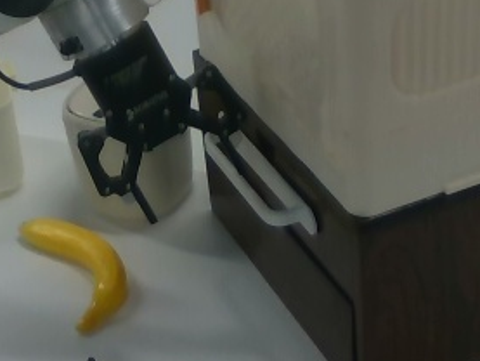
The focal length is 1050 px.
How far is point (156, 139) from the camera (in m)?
0.93
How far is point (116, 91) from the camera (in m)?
0.89
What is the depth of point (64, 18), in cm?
86.8
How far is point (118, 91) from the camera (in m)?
0.89
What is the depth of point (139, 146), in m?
0.92
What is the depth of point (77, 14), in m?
0.86
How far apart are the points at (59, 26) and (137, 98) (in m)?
0.09
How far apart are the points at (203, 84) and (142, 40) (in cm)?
7.4
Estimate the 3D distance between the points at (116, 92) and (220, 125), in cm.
10.2
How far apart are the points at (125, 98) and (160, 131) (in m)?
0.05
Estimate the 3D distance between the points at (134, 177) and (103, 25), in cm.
14.6
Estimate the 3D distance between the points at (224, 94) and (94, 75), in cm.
11.8
